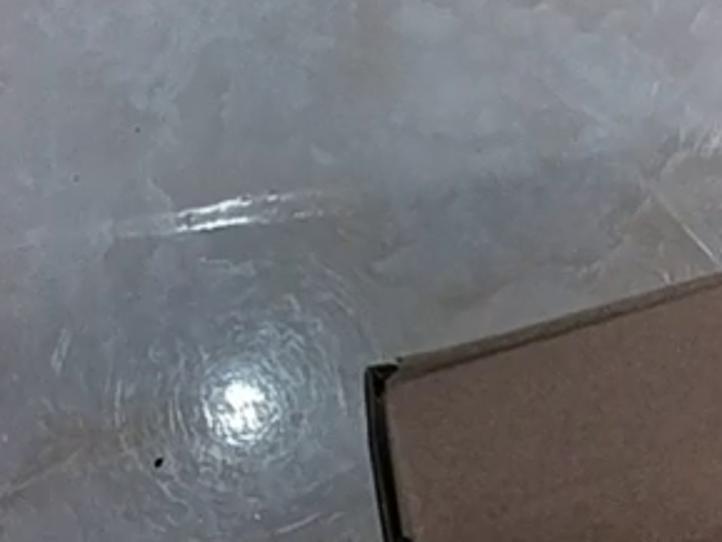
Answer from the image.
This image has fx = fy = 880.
Prompt: Tell me the distance between the camera and the surface at (111, 323).
Response: 22.8cm

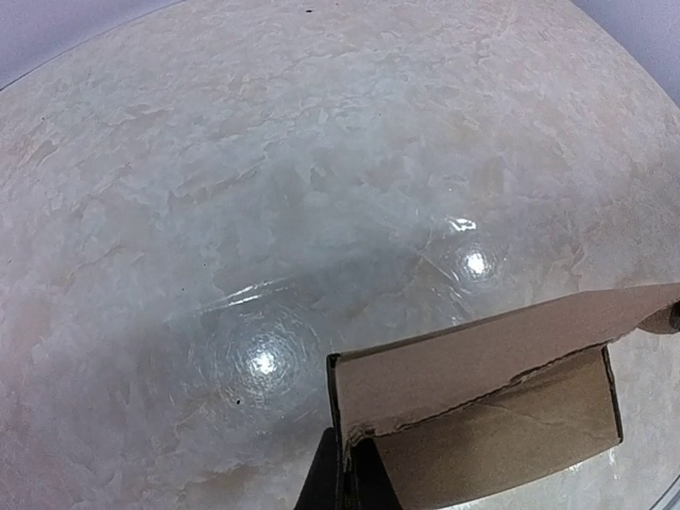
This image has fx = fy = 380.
Prompt: Tell me the distance between the camera and the surface at (583, 80).
Response: 34.7cm

